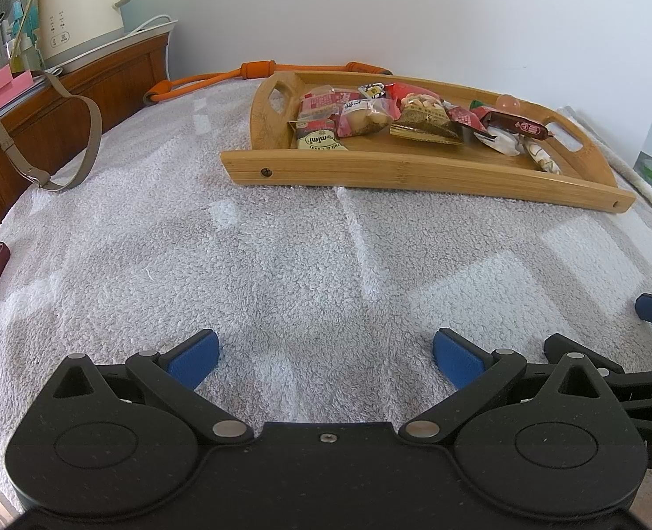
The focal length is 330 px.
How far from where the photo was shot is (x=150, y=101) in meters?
0.45

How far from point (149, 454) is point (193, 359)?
0.225 ft

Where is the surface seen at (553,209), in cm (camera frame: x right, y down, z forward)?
(19.3, -4.5, 22.8)

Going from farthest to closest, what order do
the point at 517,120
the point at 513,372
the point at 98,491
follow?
the point at 517,120
the point at 513,372
the point at 98,491

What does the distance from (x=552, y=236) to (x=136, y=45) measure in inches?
26.28

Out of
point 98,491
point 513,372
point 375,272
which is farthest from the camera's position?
point 375,272

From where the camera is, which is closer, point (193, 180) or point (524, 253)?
point (524, 253)

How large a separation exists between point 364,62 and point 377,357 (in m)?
0.56

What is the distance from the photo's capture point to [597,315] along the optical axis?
15.8 cm

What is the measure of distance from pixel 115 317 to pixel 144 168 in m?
0.16

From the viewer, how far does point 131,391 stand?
8.1 cm

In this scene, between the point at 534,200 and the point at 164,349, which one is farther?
the point at 534,200

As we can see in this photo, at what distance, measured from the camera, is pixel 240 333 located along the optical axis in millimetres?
159

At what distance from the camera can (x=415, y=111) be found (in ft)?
0.81

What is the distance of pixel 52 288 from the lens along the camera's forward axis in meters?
0.18

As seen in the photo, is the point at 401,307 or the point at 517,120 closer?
the point at 401,307

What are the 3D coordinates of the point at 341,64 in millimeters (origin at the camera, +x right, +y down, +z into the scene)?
(28, -375, 536)

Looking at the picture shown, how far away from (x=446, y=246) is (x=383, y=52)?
0.48 m

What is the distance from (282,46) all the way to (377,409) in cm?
63.7

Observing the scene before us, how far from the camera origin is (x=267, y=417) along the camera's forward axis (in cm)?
13.3

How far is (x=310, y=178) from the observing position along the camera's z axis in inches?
8.71

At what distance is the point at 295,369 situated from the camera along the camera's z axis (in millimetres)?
148

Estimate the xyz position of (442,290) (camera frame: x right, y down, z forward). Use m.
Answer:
(0.065, 0.014, 0.175)
